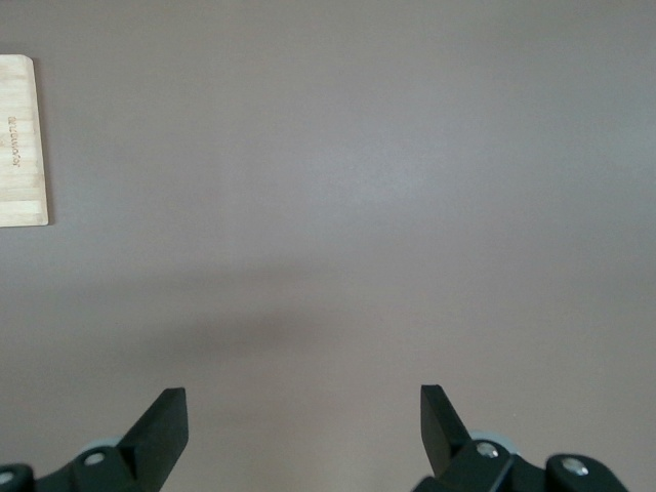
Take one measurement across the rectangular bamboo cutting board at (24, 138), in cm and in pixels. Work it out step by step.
Physical size ≈ 23.8 cm
Endpoints: (24, 56), (24, 226)
Size in the image = 226 − 56 = 170 px
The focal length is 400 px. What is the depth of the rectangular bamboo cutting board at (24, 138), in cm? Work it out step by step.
Distance from the camera = focal length × physical size ÷ size in the image = 400 × 23.8 ÷ 170 = 56.0 cm
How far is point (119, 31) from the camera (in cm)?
56.2
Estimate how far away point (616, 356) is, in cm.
62.5
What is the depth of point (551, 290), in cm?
61.3
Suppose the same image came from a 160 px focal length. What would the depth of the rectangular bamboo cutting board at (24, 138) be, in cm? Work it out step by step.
Distance from the camera = focal length × physical size ÷ size in the image = 160 × 23.8 ÷ 170 = 22.4 cm
